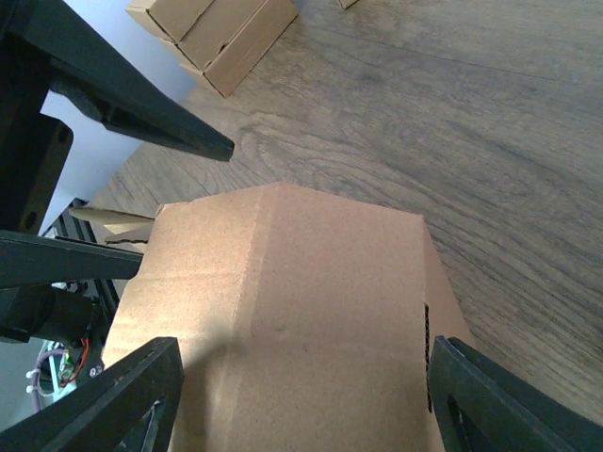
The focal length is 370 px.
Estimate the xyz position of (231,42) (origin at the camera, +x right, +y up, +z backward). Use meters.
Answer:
(-0.103, 0.275, -0.549)

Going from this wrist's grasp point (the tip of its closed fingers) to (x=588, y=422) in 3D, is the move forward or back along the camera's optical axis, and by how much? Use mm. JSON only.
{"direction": "back", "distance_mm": 39}

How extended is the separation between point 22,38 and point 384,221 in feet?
0.411

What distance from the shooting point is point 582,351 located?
229 mm

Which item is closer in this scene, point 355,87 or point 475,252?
point 475,252

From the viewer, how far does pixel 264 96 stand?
53.2cm

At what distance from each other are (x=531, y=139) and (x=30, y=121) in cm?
34.5

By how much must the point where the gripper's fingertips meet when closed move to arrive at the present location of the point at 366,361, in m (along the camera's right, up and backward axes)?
(0.016, -0.001, -0.001)

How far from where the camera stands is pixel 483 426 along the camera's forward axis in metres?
0.073

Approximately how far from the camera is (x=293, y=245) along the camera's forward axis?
11.1cm

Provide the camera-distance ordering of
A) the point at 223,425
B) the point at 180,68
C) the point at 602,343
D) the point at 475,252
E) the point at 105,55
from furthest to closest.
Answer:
the point at 180,68, the point at 475,252, the point at 602,343, the point at 105,55, the point at 223,425

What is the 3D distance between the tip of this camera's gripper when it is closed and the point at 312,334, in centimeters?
0.6

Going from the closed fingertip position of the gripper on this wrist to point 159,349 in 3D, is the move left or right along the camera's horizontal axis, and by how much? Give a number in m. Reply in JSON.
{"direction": "left", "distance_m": 0.034}

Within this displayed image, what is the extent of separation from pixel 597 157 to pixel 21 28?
35.1 centimetres

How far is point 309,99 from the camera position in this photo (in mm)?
478

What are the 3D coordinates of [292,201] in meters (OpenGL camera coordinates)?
(-0.002, 0.008, -0.119)

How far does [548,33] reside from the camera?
0.344 metres

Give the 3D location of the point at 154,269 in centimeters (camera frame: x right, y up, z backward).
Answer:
(-5.0, -1.5, -12.7)

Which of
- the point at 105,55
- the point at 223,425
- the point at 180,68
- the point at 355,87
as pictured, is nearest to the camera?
the point at 223,425

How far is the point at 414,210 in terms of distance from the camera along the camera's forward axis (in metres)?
0.332

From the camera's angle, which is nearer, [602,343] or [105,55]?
[105,55]

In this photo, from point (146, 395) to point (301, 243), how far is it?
5.7 cm

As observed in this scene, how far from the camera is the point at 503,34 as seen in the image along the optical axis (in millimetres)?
370

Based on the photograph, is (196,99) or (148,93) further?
(196,99)

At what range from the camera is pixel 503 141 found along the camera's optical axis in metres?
0.318

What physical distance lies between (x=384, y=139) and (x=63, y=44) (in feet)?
1.043

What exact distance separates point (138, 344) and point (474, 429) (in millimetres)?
96
